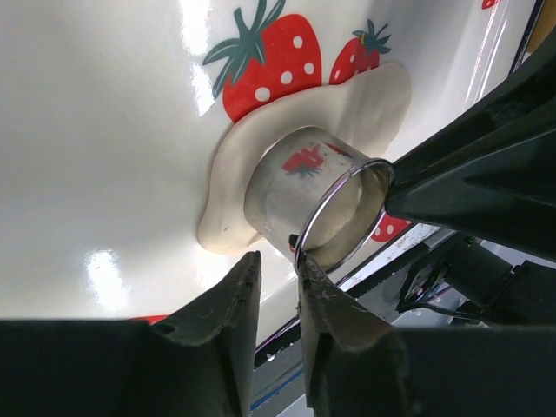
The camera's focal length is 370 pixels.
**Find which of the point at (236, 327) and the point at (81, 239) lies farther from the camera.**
point at (81, 239)

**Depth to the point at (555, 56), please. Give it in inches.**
5.5

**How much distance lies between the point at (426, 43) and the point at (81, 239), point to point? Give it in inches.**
7.2

